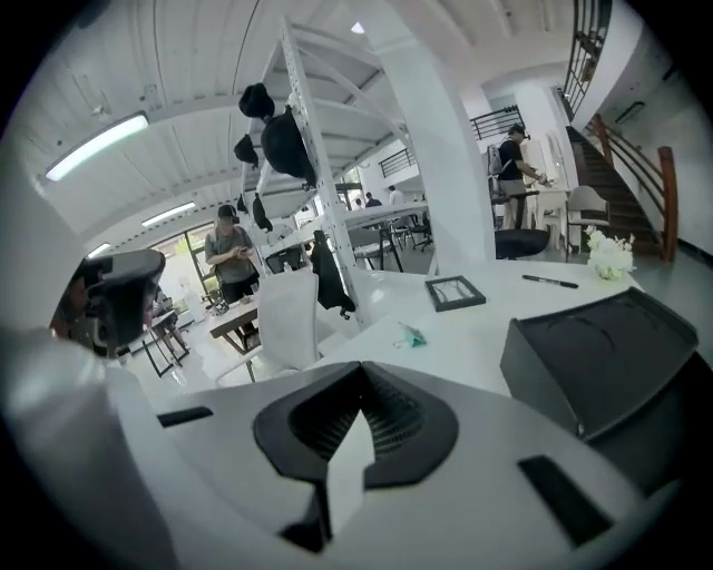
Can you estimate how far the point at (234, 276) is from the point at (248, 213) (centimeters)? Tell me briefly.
Between the point at (248, 213) and the point at (234, 276), the distance is 78.7 cm.

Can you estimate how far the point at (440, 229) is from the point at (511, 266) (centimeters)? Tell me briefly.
Between the point at (511, 266) and the point at (440, 229), the distance is 31.3 cm.

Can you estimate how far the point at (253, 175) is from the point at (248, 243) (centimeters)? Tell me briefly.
Between the point at (248, 243) and the point at (253, 175), the distance is 73.2 cm.

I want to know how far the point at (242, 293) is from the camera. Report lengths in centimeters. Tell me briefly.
The point at (242, 293) sits 159.8 cm from the camera.

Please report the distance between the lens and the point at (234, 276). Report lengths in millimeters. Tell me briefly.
The distance from the camera to the point at (234, 276) is 1503 mm.

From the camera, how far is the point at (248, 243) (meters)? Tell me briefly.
The estimated depth of the point at (248, 243) from the camera is 1.626 m.

